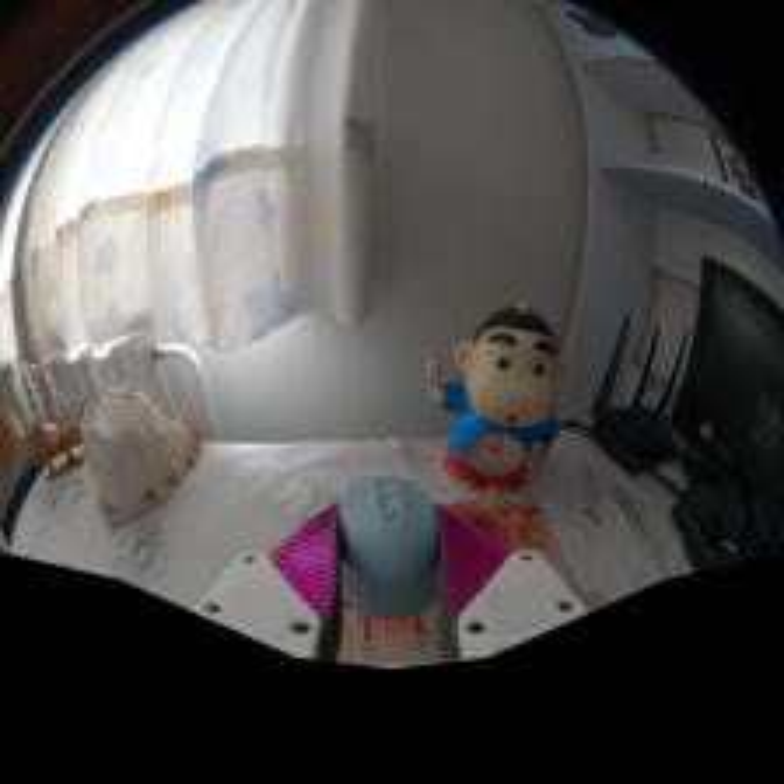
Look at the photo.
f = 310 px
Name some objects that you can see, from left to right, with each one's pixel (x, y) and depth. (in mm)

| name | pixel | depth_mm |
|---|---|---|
| cartoon boy figurine | [512, 369] | 270 |
| red patterned paper | [512, 519] | 317 |

